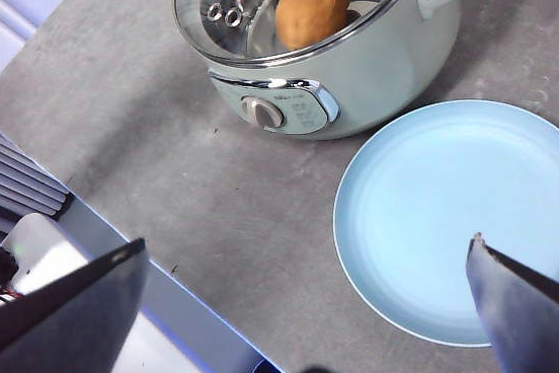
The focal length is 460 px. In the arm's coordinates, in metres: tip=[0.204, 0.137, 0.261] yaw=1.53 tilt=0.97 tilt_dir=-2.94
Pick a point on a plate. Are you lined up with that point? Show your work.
Plate: pixel (468, 220)
Spot straight below the gripper: (418, 371)
Offset right in the picture ≈ 0.054 m
Offset up in the picture ≈ 0.107 m
Picture right, in the arm's axes = (cos(yaw), sin(yaw)) = (cos(1.53), sin(1.53)) = (0.041, 0.999)
Picture up, in the arm's axes = (-sin(yaw), cos(yaw)) = (-0.999, 0.041)
Move = offset right × picture right + offset up × picture up = 0.054 × (0.041, 0.999) + 0.107 × (-0.999, 0.041) = (-0.105, 0.058) m
Target = tip + move = (0.204, 0.137) + (-0.105, 0.058) = (0.099, 0.195) m
Distance to move = √((-0.105)² + 0.058²) = 0.120 m
Lined up (within 0.02 m)? 0.120 ≥ 0.02, so no
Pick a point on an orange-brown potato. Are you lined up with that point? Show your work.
Orange-brown potato: pixel (312, 5)
Spot straight below the gripper: (418, 371)
Offset right in the picture ≈ -0.046 m
Offset up in the picture ≈ 0.284 m
Picture right, in the arm's axes = (cos(yaw), sin(yaw)) = (cos(1.53), sin(1.53)) = (0.041, 0.999)
Picture up, in the arm's axes = (-sin(yaw), cos(yaw)) = (-0.999, 0.041)
Move = offset right × picture right + offset up × picture up = -0.046 × (0.041, 0.999) + 0.284 × (-0.999, 0.041) = (-0.286, -0.034) m
Target = tip + move = (0.204, 0.137) + (-0.286, -0.034) = (-0.082, 0.103) m
Distance to move = √((-0.286)² + (-0.034)²) = 0.288 m
Lined up (within 0.02 m)? 0.288 ≥ 0.02, so no
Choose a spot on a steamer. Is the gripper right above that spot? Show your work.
Steamer: pixel (362, 74)
Spot straight below the gripper: (418, 371)
Offset right in the picture ≈ -0.007 m
Offset up in the picture ≈ 0.200 m
Picture right, in the arm's axes = (cos(yaw), sin(yaw)) = (cos(1.53), sin(1.53)) = (0.041, 0.999)
Picture up, in the arm's axes = (-sin(yaw), cos(yaw)) = (-0.999, 0.041)
Move = offset right × picture right + offset up × picture up = -0.007 × (0.041, 0.999) + 0.200 × (-0.999, 0.041) = (-0.200, 0.001) m
Target = tip + move = (0.204, 0.137) + (-0.200, 0.001) = (0.004, 0.138) m
Distance to move = √((-0.200)² + 0.001²) = 0.200 m
Lined up (within 0.02 m)? 0.200 ≥ 0.02, so no
